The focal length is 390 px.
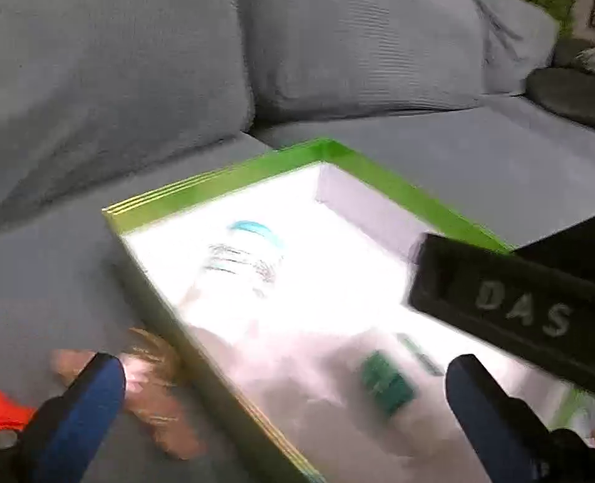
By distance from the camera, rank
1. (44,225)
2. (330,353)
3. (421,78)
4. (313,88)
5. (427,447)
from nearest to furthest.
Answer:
(427,447)
(330,353)
(44,225)
(313,88)
(421,78)

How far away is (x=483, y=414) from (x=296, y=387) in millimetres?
163

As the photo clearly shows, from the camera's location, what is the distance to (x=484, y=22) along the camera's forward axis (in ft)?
2.547

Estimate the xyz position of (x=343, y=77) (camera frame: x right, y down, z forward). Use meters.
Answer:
(0.067, -0.235, 0.512)

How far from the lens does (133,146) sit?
36.6cm

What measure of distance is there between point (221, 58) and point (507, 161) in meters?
0.482

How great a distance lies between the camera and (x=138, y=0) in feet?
0.982

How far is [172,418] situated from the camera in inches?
7.26

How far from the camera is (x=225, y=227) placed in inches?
11.48

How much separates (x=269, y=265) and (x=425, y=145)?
39.8 centimetres

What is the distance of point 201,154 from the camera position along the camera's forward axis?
1.436 feet

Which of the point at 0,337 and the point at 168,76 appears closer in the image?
the point at 0,337

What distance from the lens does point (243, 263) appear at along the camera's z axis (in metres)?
0.244

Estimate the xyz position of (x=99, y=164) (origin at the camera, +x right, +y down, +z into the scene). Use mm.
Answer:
(-201, -80, 347)

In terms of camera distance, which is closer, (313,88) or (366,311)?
(366,311)

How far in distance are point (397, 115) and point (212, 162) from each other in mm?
361

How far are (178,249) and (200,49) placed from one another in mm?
243

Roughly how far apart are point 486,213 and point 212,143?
34.6 cm

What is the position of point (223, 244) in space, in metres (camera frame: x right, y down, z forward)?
(-0.050, 0.002, 0.253)

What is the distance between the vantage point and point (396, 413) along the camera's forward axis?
204 millimetres

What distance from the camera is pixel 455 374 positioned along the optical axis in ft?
0.302

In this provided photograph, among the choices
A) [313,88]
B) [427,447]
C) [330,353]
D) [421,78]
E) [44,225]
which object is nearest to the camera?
[427,447]

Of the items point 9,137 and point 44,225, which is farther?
point 44,225
